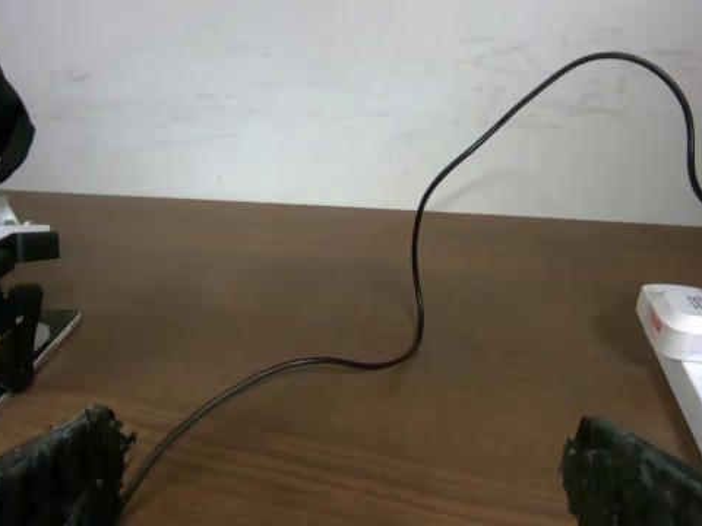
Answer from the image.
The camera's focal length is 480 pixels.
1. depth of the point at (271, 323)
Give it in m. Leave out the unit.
0.421
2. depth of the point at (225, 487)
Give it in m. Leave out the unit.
0.278
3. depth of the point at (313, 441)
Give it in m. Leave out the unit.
0.305
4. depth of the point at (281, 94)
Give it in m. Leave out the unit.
0.596
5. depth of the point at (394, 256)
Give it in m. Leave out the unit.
0.520
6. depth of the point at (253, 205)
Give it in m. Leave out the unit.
0.670
